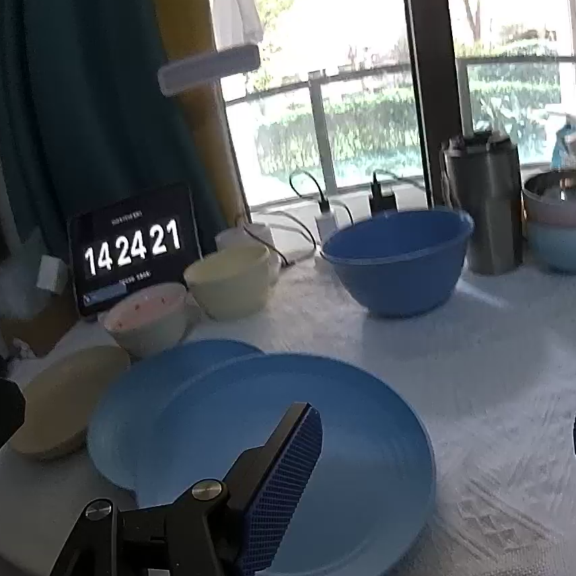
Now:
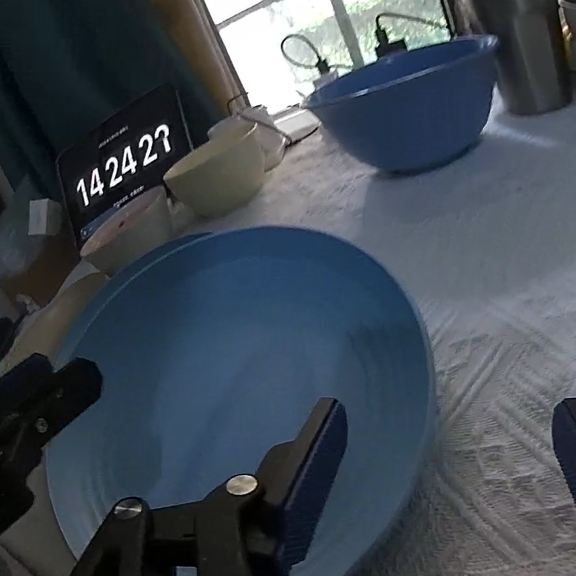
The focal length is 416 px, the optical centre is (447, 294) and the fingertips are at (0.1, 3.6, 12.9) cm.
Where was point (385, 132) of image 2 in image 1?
[383, 291]
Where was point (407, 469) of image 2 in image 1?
[420, 512]
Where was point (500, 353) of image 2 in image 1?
[468, 450]
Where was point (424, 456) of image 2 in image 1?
[430, 504]
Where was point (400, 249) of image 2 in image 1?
[395, 377]
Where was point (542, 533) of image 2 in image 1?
[496, 543]
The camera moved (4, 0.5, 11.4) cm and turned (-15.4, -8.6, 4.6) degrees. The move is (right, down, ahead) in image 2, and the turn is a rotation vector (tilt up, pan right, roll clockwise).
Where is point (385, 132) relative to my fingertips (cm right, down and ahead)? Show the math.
Match in image 1: (383, 291)
Lens distortion: too large to triangulate
Estimated depth ~ 27.3 cm
Right of the camera ~ -4.3 cm
Down from the camera ~ -11.3 cm
Offset = (right, down, depth) - fingertips = (-4.3, -11.3, 27.3) - (0.1, 3.6, 12.9) = (-4.4, -14.9, 14.4) cm
Would the fingertips close on that exact spot? no
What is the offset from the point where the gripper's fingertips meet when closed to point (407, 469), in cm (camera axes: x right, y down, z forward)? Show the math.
Match in image 1: (420, 512)
Lens distortion: large, but it mostly cancels out here
Corrected for the turn = (420, 512) rotated by (15.4, 8.6, -4.6) degrees = (494, 384)
Shift in x = 494 - 407 = 87 px
Pixels from centre = 494 - 447 = 47 px
Depth = (focal length * move right - pixels from centre * move ahead) / shift = (416 * 4 - 47 * 11.4) / 87 = (1664 - 535.8) / 87 = 1128.2 / 87 = 13.0 cm
Right of the camera ~ -1.3 cm
Down from the camera ~ 5.8 cm
Offset = (right, down, depth) - fingertips = (-1.3, 5.8, 13.0) - (0.1, 3.6, 12.9) = (-1.4, 2.2, 0.1) cm
Would the fingertips close on that exact spot? no
